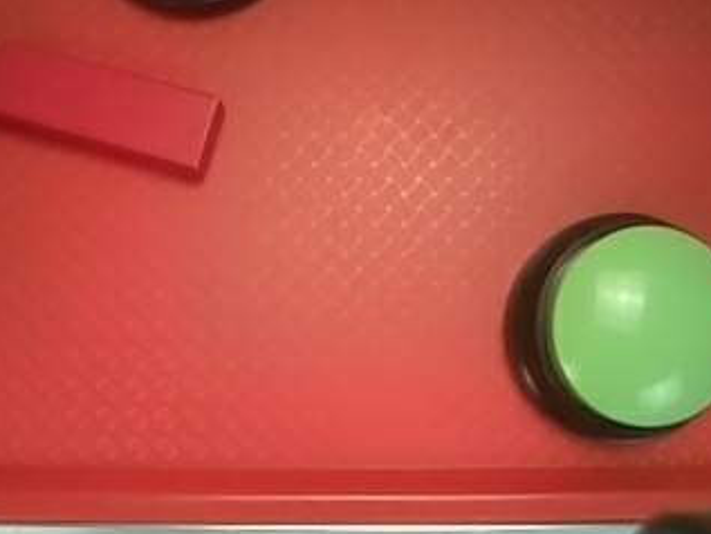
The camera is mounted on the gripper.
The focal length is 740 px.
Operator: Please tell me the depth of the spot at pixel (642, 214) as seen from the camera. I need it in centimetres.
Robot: It's about 29.7 cm away.
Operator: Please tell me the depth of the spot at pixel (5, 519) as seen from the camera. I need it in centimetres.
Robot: It's about 26.3 cm away.
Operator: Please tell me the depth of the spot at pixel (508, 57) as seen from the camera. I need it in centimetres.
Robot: It's about 30.8 cm away.
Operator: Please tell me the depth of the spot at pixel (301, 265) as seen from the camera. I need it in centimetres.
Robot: It's about 29.3 cm away.
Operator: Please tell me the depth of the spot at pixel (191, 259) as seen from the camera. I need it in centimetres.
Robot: It's about 29.3 cm away.
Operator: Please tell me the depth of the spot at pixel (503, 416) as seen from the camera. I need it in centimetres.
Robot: It's about 28.4 cm away.
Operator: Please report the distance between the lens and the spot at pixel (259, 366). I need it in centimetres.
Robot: The camera is 28.7 cm from the spot at pixel (259, 366).
